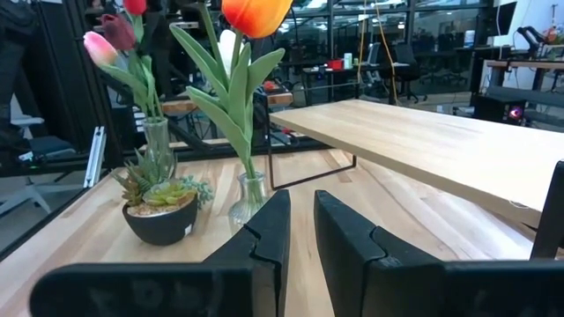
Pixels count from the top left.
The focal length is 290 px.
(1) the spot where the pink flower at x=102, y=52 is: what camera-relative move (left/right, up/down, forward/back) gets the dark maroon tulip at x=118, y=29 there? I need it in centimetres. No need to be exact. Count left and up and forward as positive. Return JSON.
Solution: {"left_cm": 3, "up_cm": -3, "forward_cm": 1}
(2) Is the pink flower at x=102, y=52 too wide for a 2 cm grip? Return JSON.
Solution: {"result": true}
